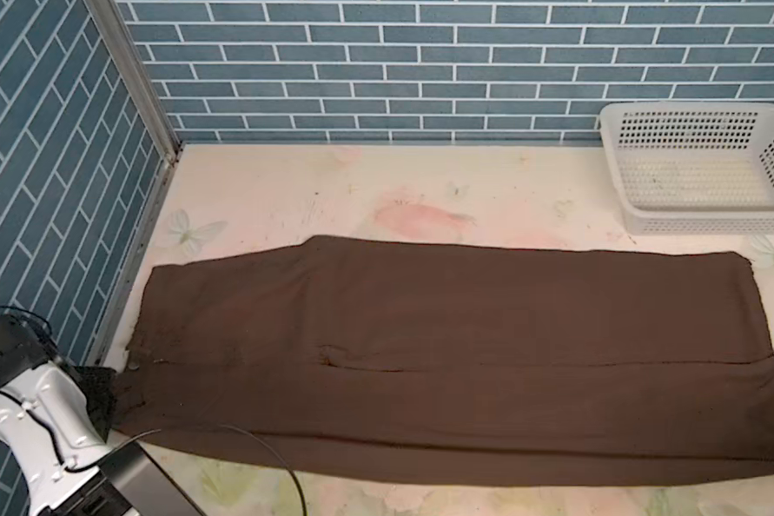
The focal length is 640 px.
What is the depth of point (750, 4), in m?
1.034
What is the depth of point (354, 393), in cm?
91.5
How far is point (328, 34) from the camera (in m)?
1.079
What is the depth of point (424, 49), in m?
1.107
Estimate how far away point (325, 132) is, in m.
1.254
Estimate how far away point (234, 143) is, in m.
1.261
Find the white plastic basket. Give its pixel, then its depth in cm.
(677, 168), 120.0 cm
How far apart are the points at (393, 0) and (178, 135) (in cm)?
53.0
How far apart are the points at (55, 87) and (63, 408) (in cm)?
58.6
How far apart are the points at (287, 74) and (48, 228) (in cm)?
44.9
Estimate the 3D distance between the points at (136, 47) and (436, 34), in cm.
51.4
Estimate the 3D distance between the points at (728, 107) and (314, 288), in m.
0.807
